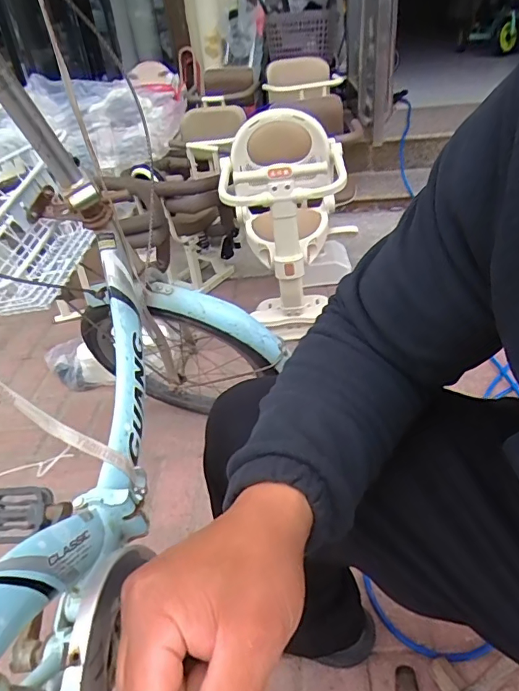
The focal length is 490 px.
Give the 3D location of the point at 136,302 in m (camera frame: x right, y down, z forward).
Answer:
(-0.192, -0.067, 0.766)

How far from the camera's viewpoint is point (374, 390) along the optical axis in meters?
0.370

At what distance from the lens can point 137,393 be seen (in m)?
0.683

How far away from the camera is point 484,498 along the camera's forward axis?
437 millimetres

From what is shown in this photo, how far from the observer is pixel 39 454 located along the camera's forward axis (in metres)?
1.102

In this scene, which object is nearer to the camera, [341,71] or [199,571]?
[199,571]

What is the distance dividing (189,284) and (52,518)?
1.071 metres

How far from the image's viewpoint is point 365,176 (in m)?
1.855

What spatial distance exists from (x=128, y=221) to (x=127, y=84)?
80.4 cm

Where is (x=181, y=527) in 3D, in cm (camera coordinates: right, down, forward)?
(-14.8, 34.7, 93.4)

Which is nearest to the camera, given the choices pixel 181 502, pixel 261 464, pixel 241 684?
pixel 241 684

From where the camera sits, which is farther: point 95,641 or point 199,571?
point 95,641

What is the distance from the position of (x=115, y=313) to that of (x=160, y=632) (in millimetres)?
537

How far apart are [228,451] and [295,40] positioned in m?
2.288

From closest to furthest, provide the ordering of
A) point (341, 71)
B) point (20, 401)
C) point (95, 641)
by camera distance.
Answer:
point (95, 641) → point (20, 401) → point (341, 71)

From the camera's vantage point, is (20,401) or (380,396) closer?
(380,396)

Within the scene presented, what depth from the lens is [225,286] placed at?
162.0 centimetres

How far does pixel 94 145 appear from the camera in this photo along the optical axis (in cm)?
143.2

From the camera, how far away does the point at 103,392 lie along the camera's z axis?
4.117 ft

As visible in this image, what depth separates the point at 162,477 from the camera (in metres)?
1.027

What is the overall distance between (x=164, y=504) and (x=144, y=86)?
48.36 inches

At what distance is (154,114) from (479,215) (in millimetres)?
1357

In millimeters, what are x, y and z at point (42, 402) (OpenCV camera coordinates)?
(-538, 142, 1215)
